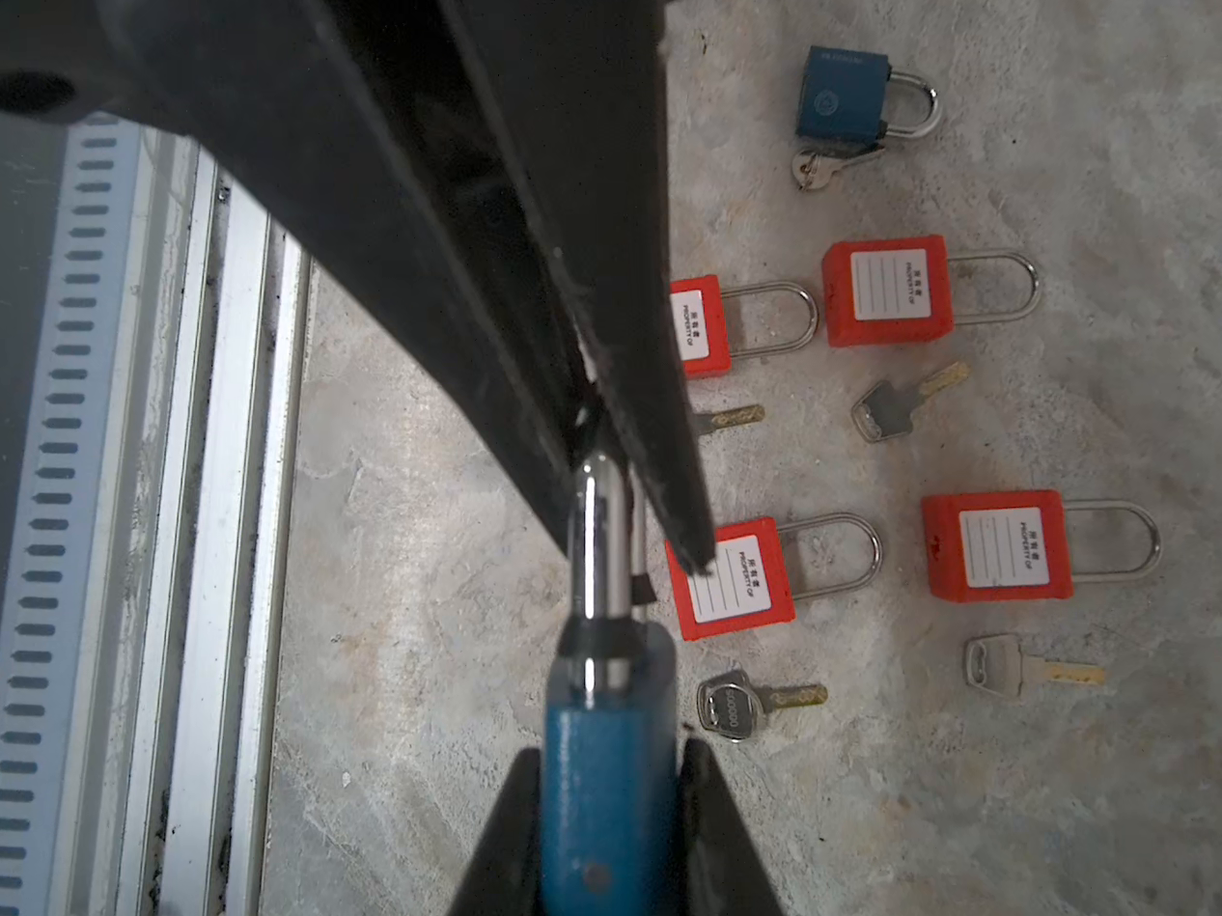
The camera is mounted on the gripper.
Measured across, the blue padlock comes to 0.040 m.
The distance between the lens and the small key @ (997, 668) is 0.265 m.
The distance of the small key @ (997, 668) from the blue padlock @ (843, 81) is about 0.241 m.
The estimated depth of the blue padlock from the camera is 0.288 m.
